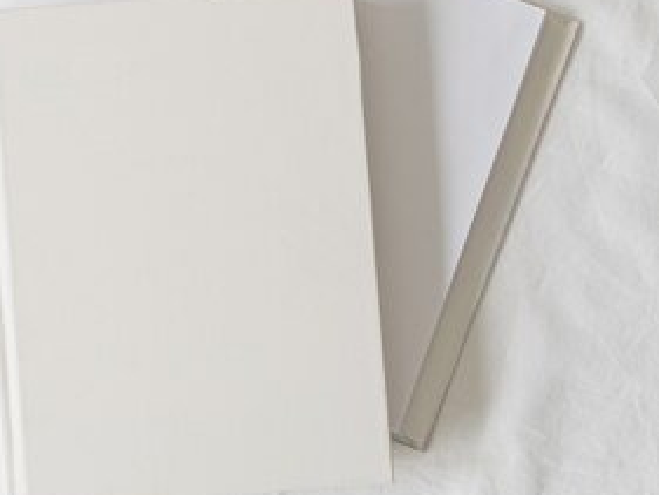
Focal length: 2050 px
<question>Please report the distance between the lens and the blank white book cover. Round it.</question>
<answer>89cm</answer>
